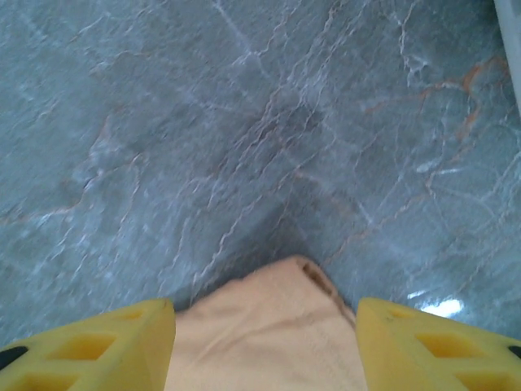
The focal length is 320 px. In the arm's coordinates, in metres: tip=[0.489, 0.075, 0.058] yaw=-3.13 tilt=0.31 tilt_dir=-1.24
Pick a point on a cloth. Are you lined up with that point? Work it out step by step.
Cloth: at (275, 329)
Where the gripper would land: (273, 266)
Error right in the picture ≈ 0.001 m
Error up in the picture ≈ -0.028 m
Picture right, in the arm's axes = (cos(yaw), sin(yaw)) = (cos(-3.13), sin(-3.13)) = (-1.000, -0.012)
Picture up, in the arm's axes = (-sin(yaw), cos(yaw)) = (0.012, -1.000)
Move = error right · picture right + error up · picture up = 0.001 · (-1.000, -0.012) + (-0.028) · (0.012, -1.000) = (-0.001, 0.028) m
Goal = tip + move = (0.489, 0.075) + (-0.001, 0.028) = (0.488, 0.103) m
Length of the move = √((-0.001)² + 0.028²) = 0.028 m
Lined up (within 0.02 m)? 0.028 ≥ 0.02, so no
